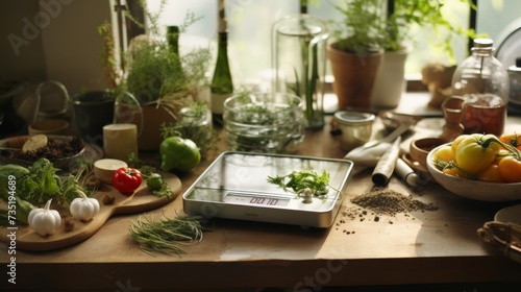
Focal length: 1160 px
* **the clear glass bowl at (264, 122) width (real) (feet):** 0.5
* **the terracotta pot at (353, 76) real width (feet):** 0.4
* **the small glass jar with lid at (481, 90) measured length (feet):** 0.6
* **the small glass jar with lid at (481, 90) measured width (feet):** 0.4
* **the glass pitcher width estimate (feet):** 0.4
